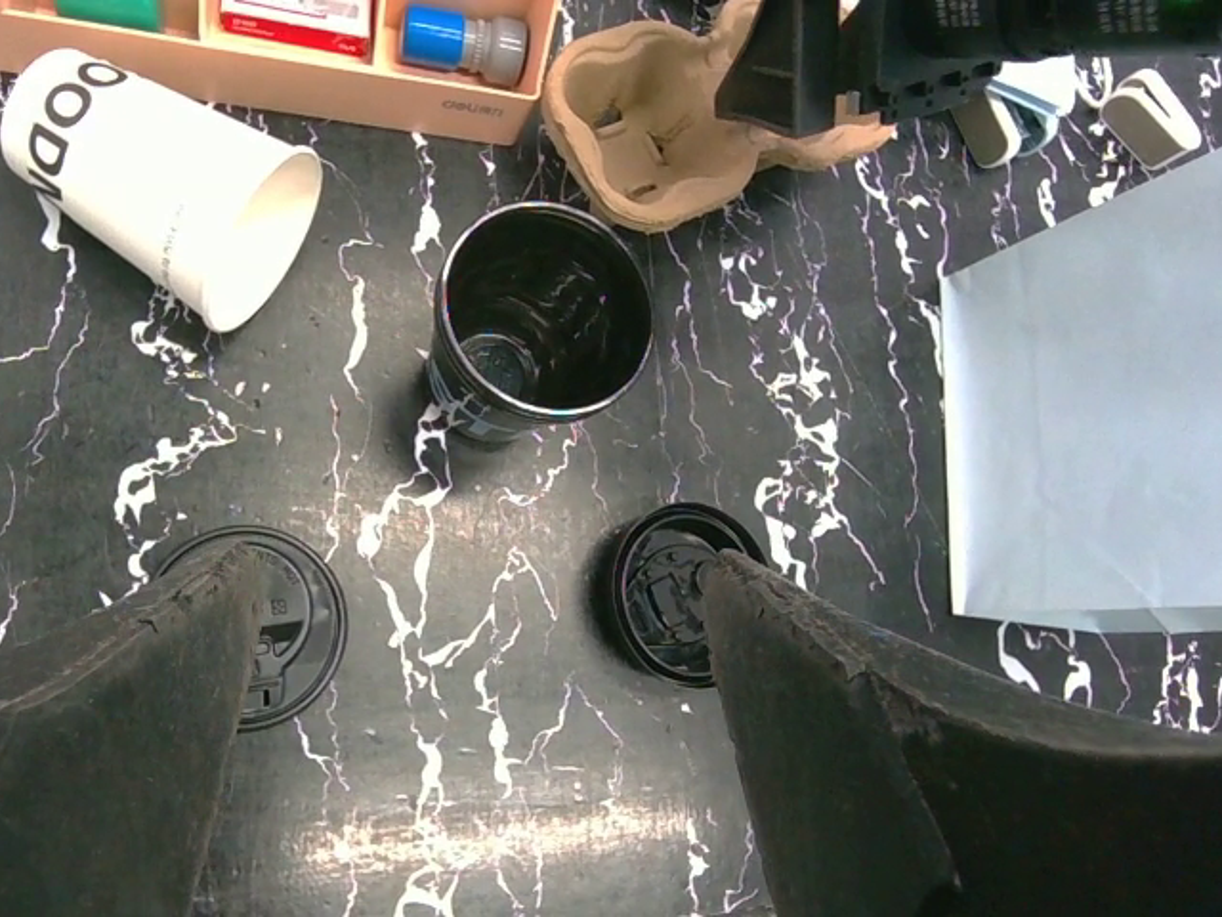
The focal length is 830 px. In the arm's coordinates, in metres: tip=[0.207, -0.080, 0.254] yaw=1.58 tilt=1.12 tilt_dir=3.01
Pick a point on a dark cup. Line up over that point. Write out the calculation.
Dark cup: pixel (545, 316)
Going straight down, the gripper lands at: (345, 620)
Gap right in the image ≈ 0.083 m
Gap up in the image ≈ 0.139 m
Image right, in the arm's axes = (cos(yaw), sin(yaw)) = (cos(1.58), sin(1.58)) = (-0.009, 1.000)
Image up, in the arm's axes = (-sin(yaw), cos(yaw)) = (-1.000, -0.009)
Move = gap right × image right + gap up × image up = 0.083 × (-0.009, 1.000) + 0.139 × (-1.000, -0.009) = (-0.140, 0.082) m
New position = tip + move = (0.207, -0.080) + (-0.140, 0.082) = (0.067, 0.002) m
Length of the move = √((-0.140)² + 0.082²) = 0.162 m
Lined up before moving (within 0.02 m)? 0.162 ≥ 0.02, so no
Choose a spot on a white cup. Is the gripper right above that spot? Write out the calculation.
White cup: pixel (195, 191)
Going straight down, the gripper lands at: (345, 620)
Gap right in the image ≈ -0.072 m
Gap up in the image ≈ 0.160 m
Image right, in the arm's axes = (cos(yaw), sin(yaw)) = (cos(1.58), sin(1.58)) = (-0.009, 1.000)
Image up, in the arm's axes = (-sin(yaw), cos(yaw)) = (-1.000, -0.009)
Move = gap right × image right + gap up × image up = -0.072 × (-0.009, 1.000) + 0.160 × (-1.000, -0.009) = (-0.159, -0.073) m
New position = tip + move = (0.207, -0.080) + (-0.159, -0.073) = (0.048, -0.153) m
Length of the move = √((-0.159)² + (-0.073)²) = 0.175 m
Lined up (within 0.02 m)? 0.175 ≥ 0.02, so no
